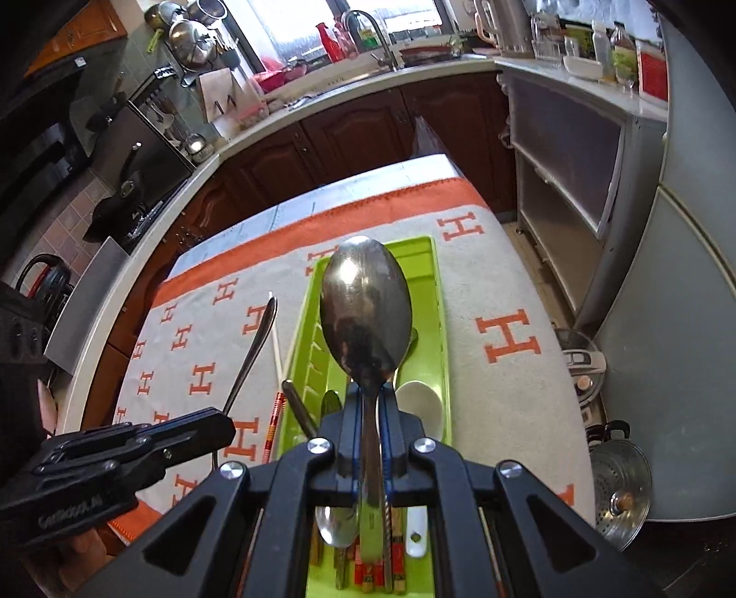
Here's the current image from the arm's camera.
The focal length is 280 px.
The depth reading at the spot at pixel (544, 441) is 6.1 inches.
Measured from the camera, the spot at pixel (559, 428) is 6.2 inches away.
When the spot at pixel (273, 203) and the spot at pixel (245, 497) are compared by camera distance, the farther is the spot at pixel (273, 203).
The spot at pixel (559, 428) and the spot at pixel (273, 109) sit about 60.6 inches from each other.
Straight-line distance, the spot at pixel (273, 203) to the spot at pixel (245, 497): 46.7 inches.
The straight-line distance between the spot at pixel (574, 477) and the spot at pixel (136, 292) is 32.5 inches.
